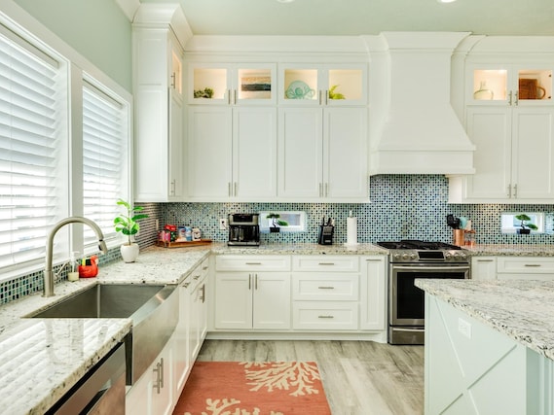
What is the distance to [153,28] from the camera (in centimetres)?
297

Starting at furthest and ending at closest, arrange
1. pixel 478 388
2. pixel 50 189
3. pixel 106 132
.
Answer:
pixel 106 132
pixel 50 189
pixel 478 388

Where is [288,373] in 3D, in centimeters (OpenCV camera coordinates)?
(9, 126, 272)

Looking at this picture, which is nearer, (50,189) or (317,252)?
(50,189)

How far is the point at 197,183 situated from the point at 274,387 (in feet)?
6.42

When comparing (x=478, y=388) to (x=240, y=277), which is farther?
(x=240, y=277)

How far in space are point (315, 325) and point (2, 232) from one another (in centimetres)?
257

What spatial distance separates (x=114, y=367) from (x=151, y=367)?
0.50 meters

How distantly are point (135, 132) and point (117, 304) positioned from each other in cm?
160

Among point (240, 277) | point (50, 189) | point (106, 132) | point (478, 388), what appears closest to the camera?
point (478, 388)

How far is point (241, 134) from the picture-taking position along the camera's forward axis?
3.50 metres

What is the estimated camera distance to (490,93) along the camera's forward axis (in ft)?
12.1

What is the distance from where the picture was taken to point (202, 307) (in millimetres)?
2961

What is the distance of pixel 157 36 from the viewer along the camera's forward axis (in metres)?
2.98

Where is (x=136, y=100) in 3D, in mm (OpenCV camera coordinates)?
(-1195, -911, 3014)

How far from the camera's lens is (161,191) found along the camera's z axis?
3049 millimetres

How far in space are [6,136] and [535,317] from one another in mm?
2271

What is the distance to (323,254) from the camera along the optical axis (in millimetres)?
3297

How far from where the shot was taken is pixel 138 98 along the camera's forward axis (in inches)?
119

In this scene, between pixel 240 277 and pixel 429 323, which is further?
pixel 240 277

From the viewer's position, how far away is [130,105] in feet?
9.63

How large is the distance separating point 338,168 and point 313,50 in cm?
118

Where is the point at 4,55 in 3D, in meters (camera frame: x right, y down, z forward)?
(-1.20, -0.67, 1.54)
